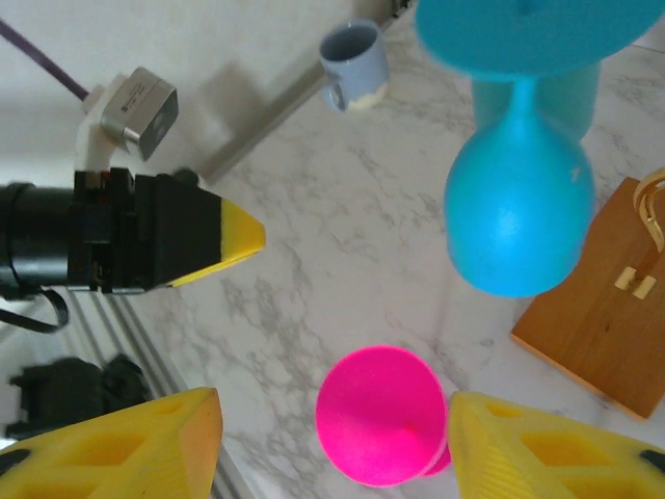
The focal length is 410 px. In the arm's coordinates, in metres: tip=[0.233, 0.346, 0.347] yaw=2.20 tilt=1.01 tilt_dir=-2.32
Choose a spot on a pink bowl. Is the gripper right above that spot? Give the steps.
Pink bowl: at (381, 411)
Where the gripper would land: (421, 466)
Error right in the picture ≈ -0.020 m
Error up in the picture ≈ 0.030 m
Picture right, in the arm's axes = (cos(yaw), sin(yaw)) = (cos(2.20), sin(2.20)) = (-0.589, 0.808)
Picture up, in the arm's axes = (-sin(yaw), cos(yaw)) = (-0.808, -0.589)
Move = error right × picture right + error up × picture up = -0.020 × (-0.589, 0.808) + 0.030 × (-0.808, -0.589) = (-0.012, -0.034) m
Target = tip + move = (0.233, 0.346) + (-0.012, -0.034) = (0.221, 0.312) m
Distance to move = √((-0.012)² + (-0.034)²) = 0.036 m
Lined up (within 0.02 m)? 0.036 ≥ 0.02, so no
